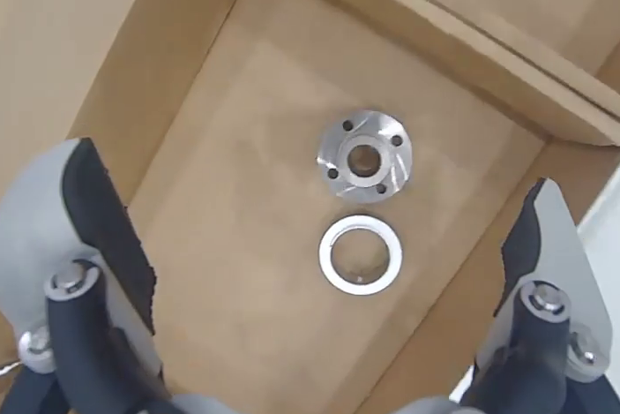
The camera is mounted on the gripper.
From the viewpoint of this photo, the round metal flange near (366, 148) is 24 centimeters away.
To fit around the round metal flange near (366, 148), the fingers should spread 6 centimeters.
